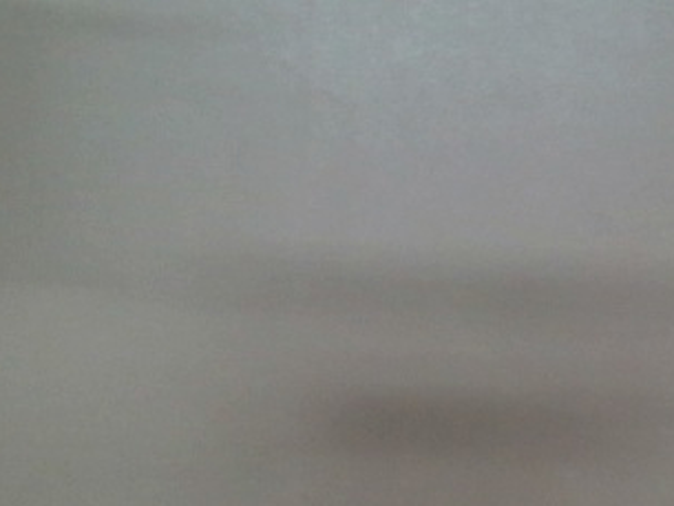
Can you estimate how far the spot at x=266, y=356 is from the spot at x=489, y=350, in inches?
5.8 in

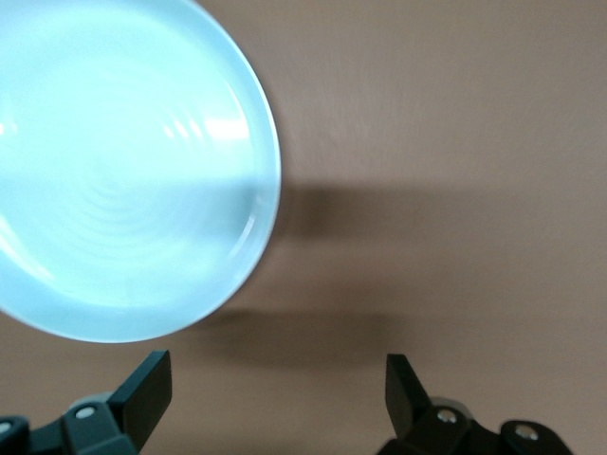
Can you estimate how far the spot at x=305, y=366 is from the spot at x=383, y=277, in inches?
2.7 in

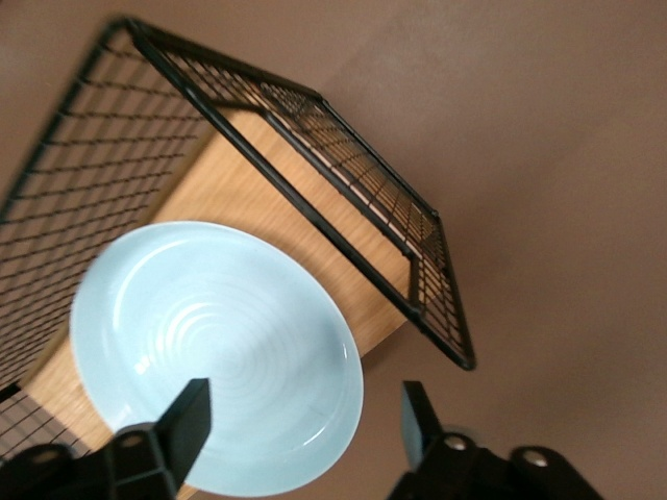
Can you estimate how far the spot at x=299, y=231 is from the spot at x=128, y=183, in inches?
11.1 in

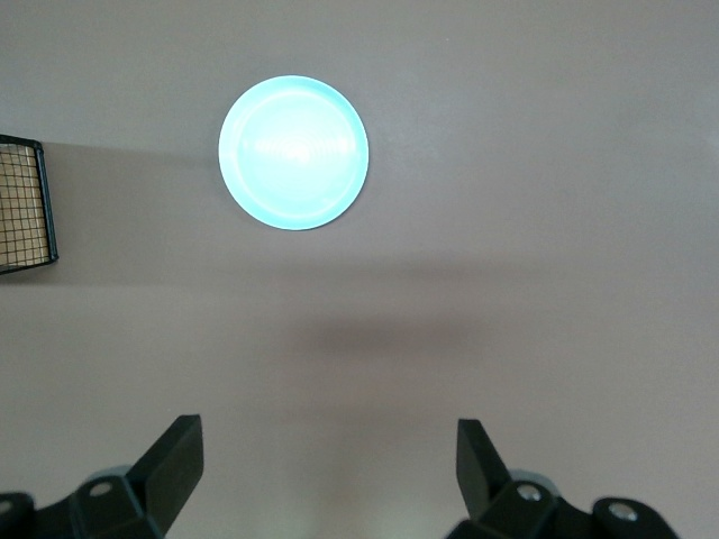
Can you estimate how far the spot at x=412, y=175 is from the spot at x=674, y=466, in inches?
22.2 in

